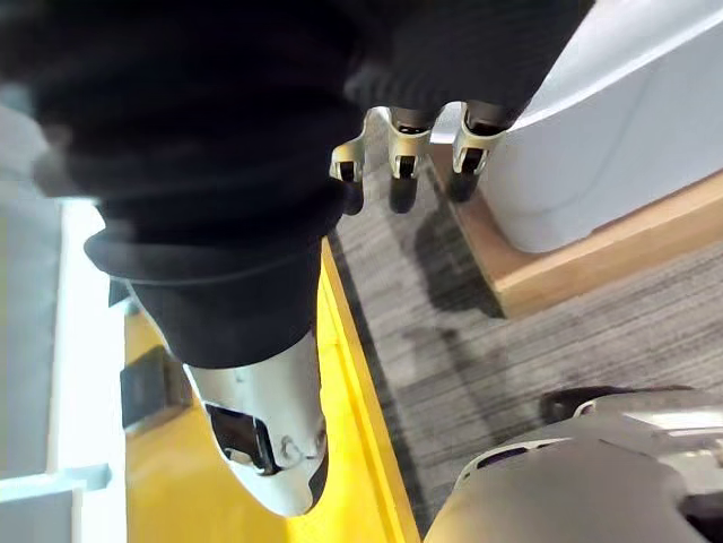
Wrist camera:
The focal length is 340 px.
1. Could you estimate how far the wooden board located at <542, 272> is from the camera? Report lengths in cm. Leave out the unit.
41.4
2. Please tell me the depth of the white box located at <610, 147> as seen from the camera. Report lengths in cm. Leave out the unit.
22.3
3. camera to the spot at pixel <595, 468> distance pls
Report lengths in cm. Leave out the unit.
16.4
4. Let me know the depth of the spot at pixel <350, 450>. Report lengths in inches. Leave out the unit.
16.3
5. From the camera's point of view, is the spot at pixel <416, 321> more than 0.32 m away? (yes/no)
yes
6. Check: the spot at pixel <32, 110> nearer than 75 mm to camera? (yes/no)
yes
